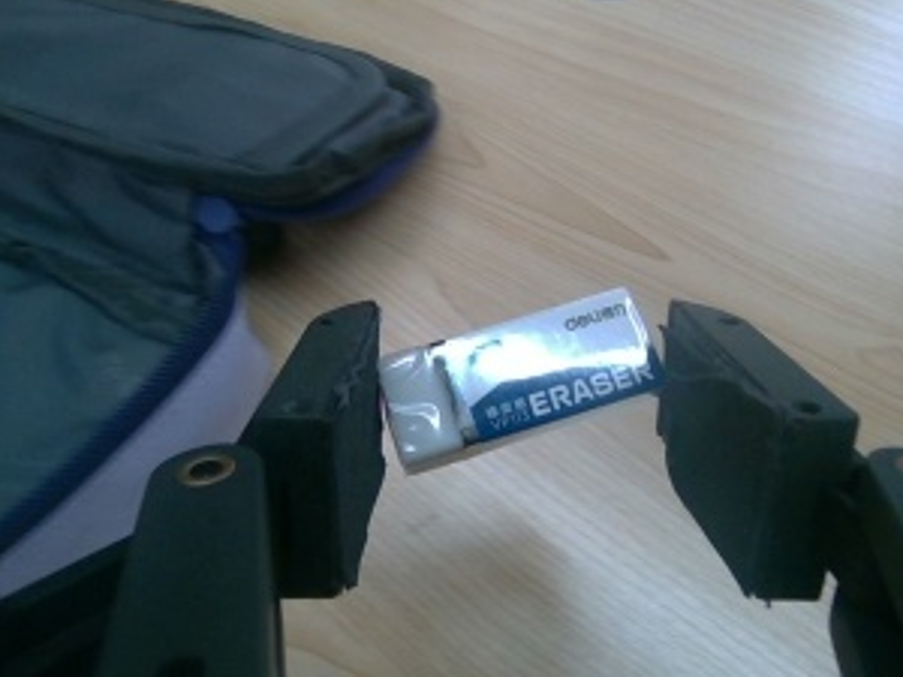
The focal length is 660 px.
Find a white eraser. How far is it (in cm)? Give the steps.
Location: (522, 377)
Endpoints: (503, 324), (534, 428)
Size in pixels = sqrt((534 - 503)^2 + (428 - 324)^2) = 109 px
True size: about 1.7 cm
Depth = focal length * true size / size in pixels = 660 * 1.7 / 109 = 10.3 cm
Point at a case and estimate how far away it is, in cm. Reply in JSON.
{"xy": [10, 257], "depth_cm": 20.5}
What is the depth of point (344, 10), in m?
0.28
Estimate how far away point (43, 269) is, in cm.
20.2
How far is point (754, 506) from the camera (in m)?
0.07
